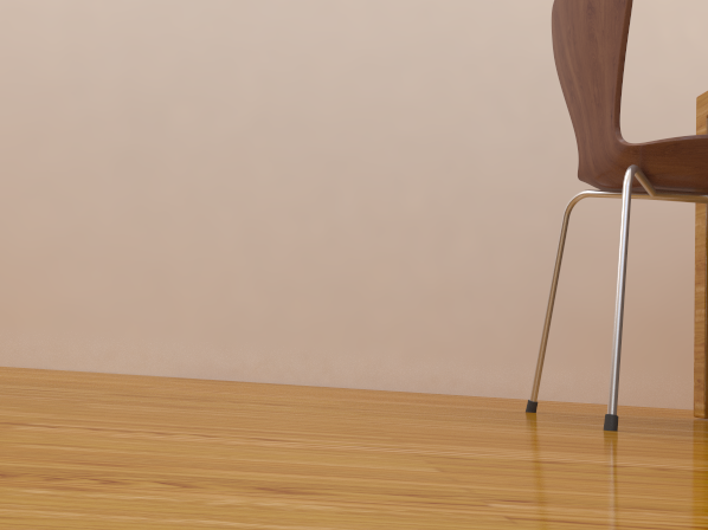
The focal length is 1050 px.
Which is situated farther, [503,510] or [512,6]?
[512,6]

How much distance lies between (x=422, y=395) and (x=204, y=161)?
0.75 m

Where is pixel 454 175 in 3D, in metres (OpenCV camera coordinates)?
(0.24, -0.21, 2.51)

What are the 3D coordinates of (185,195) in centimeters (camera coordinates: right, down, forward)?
(-40, -16, 246)

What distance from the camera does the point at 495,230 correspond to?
2511mm

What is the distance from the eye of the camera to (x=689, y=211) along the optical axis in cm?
256

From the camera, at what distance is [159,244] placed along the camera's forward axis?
2.45 metres

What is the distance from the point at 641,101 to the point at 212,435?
6.44ft

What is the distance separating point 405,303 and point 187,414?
139 centimetres

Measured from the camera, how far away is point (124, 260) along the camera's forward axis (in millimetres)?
2436

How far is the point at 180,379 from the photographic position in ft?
7.61

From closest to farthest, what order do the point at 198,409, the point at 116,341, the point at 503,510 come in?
the point at 503,510
the point at 198,409
the point at 116,341

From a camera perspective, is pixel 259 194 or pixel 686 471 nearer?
pixel 686 471

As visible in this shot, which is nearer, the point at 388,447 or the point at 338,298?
the point at 388,447

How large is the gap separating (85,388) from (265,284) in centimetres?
92

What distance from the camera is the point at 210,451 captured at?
2.42 feet

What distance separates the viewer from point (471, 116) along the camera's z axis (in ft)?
8.30

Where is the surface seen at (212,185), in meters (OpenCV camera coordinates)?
(-0.33, -0.19, 2.47)

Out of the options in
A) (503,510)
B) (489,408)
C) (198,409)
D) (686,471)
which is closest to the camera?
(503,510)

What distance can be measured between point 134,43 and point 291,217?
57 cm

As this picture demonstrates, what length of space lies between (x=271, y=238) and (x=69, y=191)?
487 mm

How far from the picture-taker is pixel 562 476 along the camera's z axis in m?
0.73

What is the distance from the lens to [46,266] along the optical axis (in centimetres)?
242
